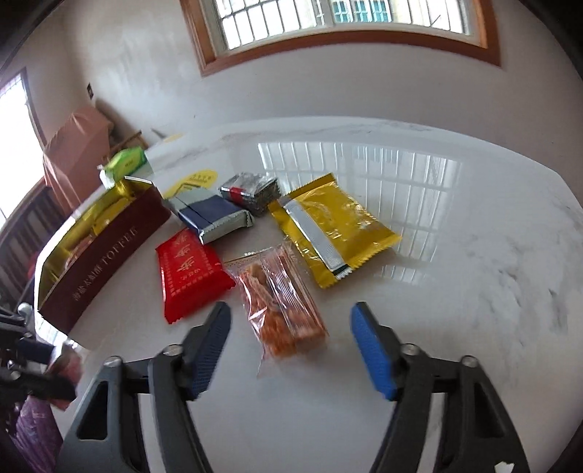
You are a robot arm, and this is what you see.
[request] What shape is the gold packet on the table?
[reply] Rectangular
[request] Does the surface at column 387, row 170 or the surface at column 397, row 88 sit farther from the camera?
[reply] surface at column 397, row 88
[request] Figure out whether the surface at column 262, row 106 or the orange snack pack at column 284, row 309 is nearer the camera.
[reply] orange snack pack at column 284, row 309
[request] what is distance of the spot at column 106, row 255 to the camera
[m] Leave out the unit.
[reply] 0.196
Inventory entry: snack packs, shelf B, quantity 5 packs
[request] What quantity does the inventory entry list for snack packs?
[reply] 5 packs
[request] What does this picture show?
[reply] A black two-fingered gripper reaches over a pale table with several colourful small packs on it and a brown-sided container at the left.
